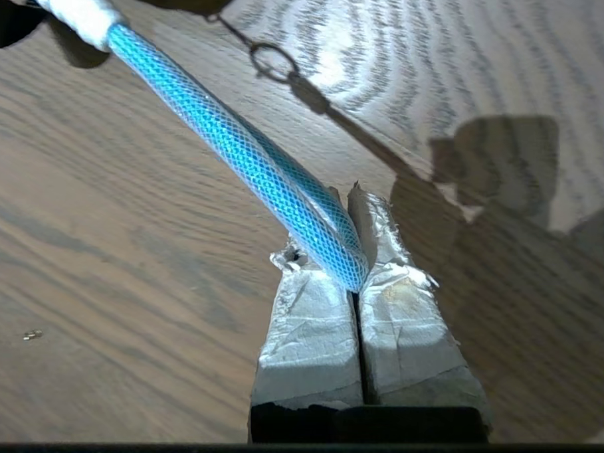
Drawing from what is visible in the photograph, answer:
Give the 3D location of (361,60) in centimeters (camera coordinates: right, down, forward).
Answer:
(3.2, -8.8, 22.8)

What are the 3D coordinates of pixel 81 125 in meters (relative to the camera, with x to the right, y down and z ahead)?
(-0.140, -0.064, 0.272)

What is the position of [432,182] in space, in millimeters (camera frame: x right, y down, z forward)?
(73, -25, 239)

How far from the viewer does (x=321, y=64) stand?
233 mm

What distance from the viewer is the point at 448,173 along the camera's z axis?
23.6cm

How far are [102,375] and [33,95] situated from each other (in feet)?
0.69

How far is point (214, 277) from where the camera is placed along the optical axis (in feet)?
0.94

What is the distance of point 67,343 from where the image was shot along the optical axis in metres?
0.33

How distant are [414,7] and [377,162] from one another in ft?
0.26

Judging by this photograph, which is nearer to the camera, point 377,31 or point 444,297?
point 377,31

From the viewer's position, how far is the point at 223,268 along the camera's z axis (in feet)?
0.93

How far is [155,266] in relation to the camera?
294mm

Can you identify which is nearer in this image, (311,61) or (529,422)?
(311,61)

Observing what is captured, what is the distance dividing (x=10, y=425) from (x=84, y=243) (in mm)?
210

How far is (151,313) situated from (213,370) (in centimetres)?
6.2

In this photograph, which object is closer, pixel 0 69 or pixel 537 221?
pixel 537 221

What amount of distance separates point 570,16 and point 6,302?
0.41m

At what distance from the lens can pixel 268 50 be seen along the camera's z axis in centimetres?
23.6

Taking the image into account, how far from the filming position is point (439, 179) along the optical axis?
0.24 metres

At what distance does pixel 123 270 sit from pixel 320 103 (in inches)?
7.03

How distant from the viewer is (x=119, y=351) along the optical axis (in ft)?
1.06
